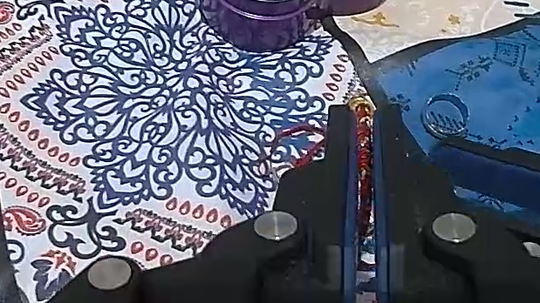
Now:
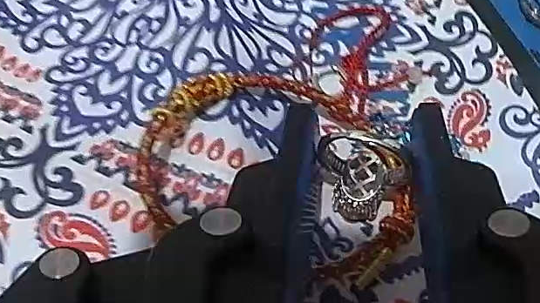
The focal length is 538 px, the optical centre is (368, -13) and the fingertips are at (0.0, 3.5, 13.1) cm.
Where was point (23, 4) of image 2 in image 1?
[58, 107]
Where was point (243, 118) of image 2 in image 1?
[229, 195]
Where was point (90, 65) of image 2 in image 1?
[115, 156]
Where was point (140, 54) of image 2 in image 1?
[152, 149]
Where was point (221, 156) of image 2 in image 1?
[215, 220]
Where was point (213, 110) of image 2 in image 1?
[208, 190]
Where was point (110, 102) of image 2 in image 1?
[134, 182]
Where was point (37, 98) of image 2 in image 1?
[81, 178]
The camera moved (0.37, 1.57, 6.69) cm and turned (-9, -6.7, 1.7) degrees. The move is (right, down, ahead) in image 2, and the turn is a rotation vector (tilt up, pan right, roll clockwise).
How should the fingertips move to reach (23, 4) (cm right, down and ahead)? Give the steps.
In image 1: (58, 107)
Lens distortion: large, but it mostly cancels out here
Without the rotation = (58, 107) rotated by (9, 6.7, -1.7) degrees = (145, 24)
Parallax in x = 145 - 23 = 122 px
Pixels from centre = 145 - 368 = -223 px
Depth = (focal length * move right - pixels from centre * move ahead) / parallax = (538 * 0.37 - (-223) * 6.69) / 122 = (199.06 - (-1491.87)) / 122 = 1690.93 / 122 = 13.9 cm
Right of the camera ≈ -10.5 cm
Down from the camera ≈ 0.5 cm
Offset = (right, down, depth) - fingertips = (-10.5, 0.5, 13.9) - (0.0, 3.5, 13.1) = (-10.5, -3.0, 0.8) cm
Is that point where the fingertips would close? no
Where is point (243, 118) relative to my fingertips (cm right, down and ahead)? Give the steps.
In image 1: (229, 195)
Lens distortion: too large to triangulate
Estimated depth ≈ 12.5 cm
Right of the camera ≈ -3.0 cm
Down from the camera ≈ 3.2 cm
Offset = (right, down, depth) - fingertips = (-3.0, 3.2, 12.5) - (0.0, 3.5, 13.1) = (-3.0, -0.3, -0.6) cm
Is that point where the fingertips would close? maybe
